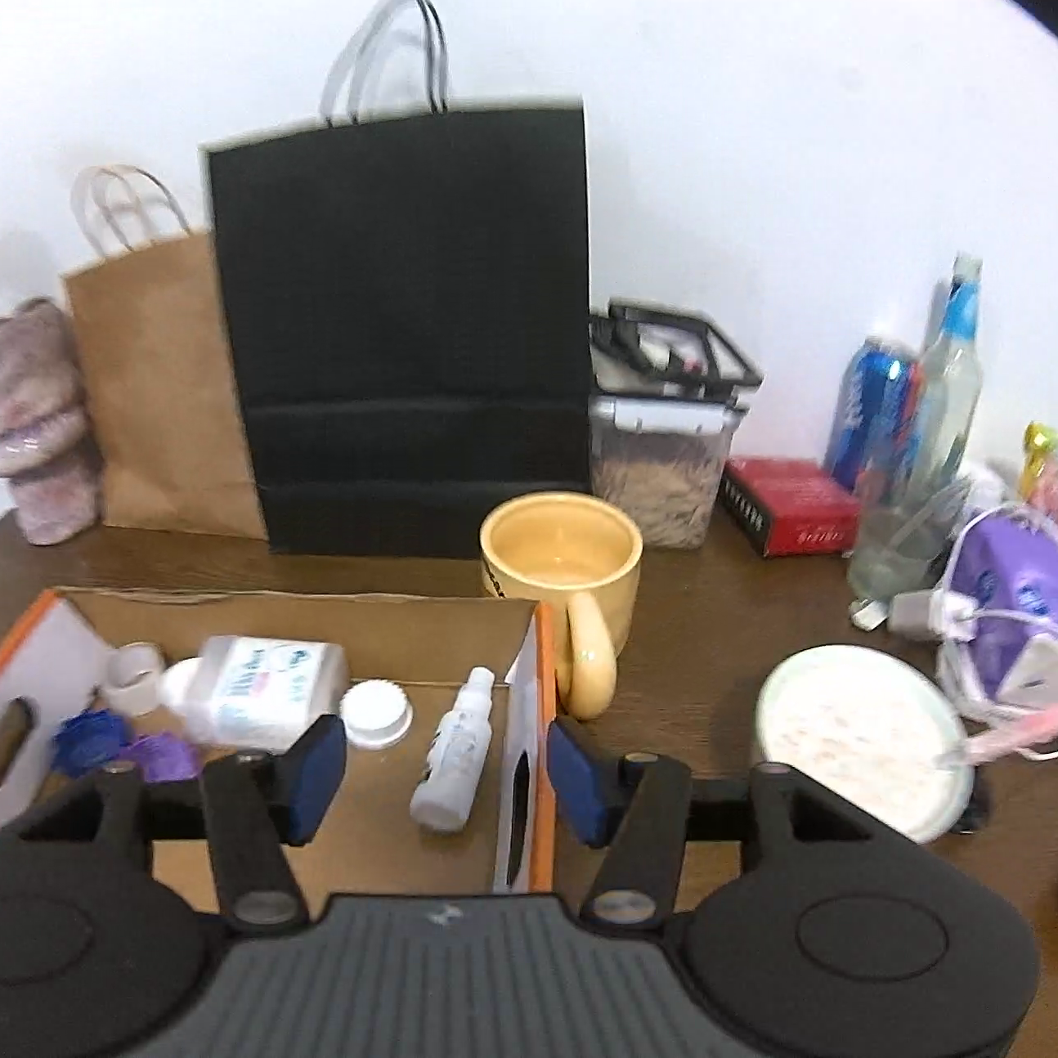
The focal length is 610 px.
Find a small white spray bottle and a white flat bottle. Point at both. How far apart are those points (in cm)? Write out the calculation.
Small white spray bottle: pixel (457, 750), depth ≈ 29.9 cm
White flat bottle: pixel (257, 691), depth ≈ 31.6 cm
Gap in the image plane ≈ 11.1 cm
Depth gap = 31.6 − 29.9 = 1.7 cm
Total distance = √(gap in the image plane² + depth gap²) = √(11.1² + 1.7²) = 11.2 cm
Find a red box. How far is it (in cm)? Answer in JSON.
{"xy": [794, 503], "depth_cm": 43.4}
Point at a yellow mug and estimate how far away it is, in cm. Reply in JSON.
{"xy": [566, 567], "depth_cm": 39.4}
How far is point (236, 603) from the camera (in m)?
0.349
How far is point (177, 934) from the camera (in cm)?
4.8
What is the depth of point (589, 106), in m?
0.344
